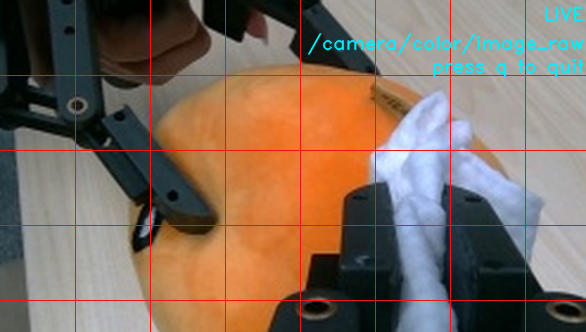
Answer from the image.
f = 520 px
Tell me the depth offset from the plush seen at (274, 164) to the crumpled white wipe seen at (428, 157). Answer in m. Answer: -0.034
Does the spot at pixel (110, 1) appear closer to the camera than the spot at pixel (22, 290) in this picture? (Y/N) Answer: Y
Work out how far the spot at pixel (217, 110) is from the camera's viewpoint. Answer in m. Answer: 0.153
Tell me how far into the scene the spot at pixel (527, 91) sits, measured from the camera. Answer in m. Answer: 0.284
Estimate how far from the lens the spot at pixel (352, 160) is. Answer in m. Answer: 0.125
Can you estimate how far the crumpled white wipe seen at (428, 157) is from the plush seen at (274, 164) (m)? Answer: 0.047
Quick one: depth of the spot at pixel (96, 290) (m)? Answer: 0.233
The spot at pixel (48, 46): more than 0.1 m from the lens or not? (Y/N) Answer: Y
